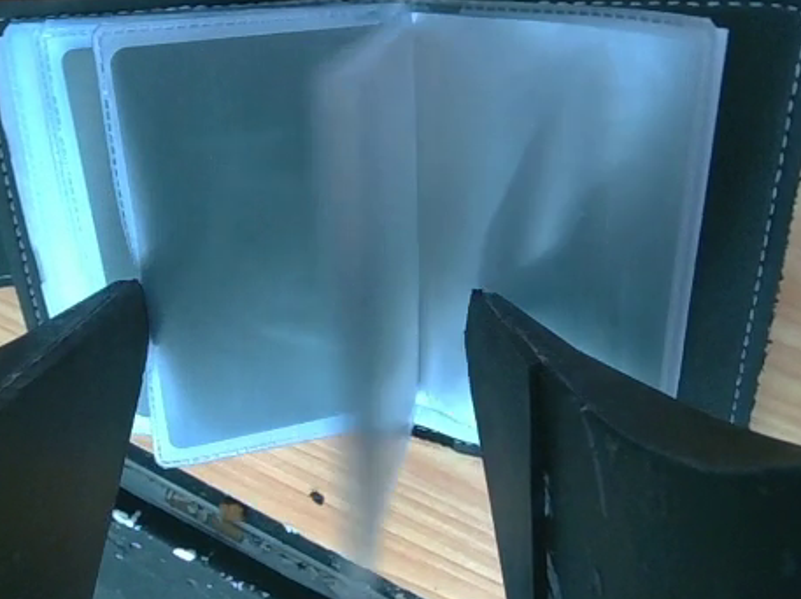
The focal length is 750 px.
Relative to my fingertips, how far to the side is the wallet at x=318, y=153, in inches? Right 0.1 in.
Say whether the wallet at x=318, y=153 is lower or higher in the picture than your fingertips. Higher.
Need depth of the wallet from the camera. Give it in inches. 5.4 in.
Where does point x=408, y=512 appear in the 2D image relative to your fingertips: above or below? Below.
